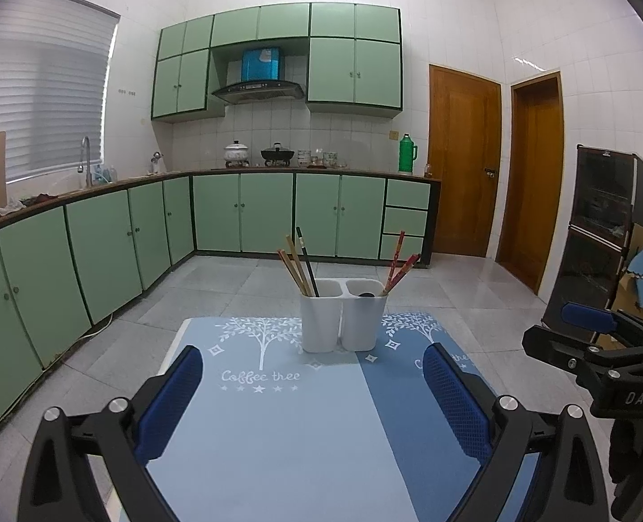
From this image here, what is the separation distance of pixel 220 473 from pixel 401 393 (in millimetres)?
299

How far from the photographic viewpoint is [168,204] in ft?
6.118

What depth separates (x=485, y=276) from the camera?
7.355 feet

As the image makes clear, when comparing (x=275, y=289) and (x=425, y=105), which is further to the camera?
(x=425, y=105)

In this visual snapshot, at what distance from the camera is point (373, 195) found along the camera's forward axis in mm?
2134

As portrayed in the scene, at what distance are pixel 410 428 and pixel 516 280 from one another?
8.429 ft

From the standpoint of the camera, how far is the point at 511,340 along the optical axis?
132.2 cm

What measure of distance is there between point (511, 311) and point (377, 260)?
47.34 inches

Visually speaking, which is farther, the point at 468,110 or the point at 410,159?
the point at 468,110

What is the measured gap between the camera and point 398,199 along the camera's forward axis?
6.980 ft

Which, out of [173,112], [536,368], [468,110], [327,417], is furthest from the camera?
[468,110]

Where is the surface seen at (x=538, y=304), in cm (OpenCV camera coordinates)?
(180.3, 34.8, 172.7)

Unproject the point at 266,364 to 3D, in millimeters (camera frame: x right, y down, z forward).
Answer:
(-96, 182, 452)

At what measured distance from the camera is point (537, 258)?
6.601ft

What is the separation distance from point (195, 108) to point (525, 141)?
333.8 cm

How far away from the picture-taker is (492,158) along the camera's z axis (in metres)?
2.427

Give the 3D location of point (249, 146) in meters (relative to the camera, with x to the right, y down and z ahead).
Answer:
(-0.729, -1.170, 2.556)

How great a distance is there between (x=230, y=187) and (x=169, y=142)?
114.7cm

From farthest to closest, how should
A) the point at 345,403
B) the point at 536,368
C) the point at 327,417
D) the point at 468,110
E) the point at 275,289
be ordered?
1. the point at 468,110
2. the point at 275,289
3. the point at 536,368
4. the point at 345,403
5. the point at 327,417

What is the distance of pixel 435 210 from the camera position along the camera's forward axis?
7.002ft

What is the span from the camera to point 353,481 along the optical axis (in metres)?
0.252

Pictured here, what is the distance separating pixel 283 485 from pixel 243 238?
2241mm

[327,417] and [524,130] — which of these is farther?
[524,130]
